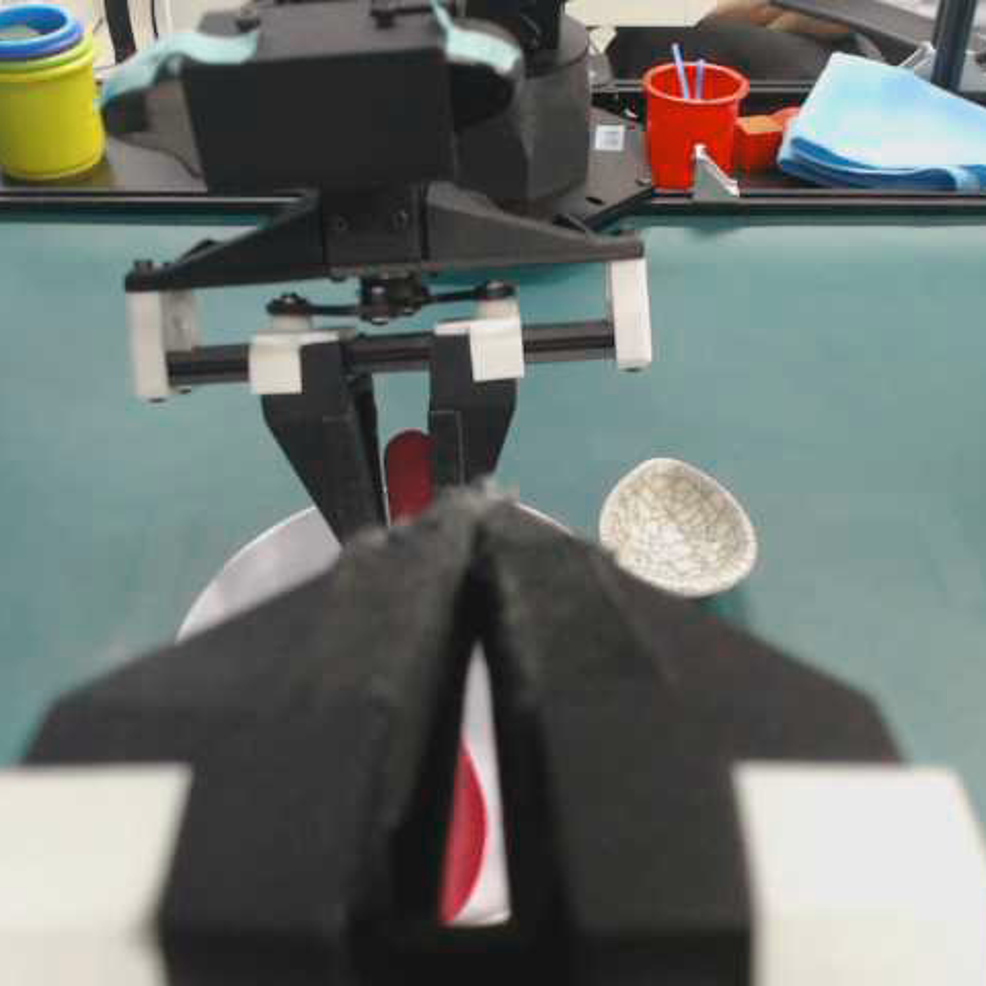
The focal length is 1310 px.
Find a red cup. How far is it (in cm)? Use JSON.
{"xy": [689, 120], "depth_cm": 83.0}
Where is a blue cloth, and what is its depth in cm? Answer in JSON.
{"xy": [919, 124], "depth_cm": 88.3}
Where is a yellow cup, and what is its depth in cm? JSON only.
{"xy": [29, 93], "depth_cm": 81.1}
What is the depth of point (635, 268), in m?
0.37
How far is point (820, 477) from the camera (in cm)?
61.2
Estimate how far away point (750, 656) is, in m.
0.08
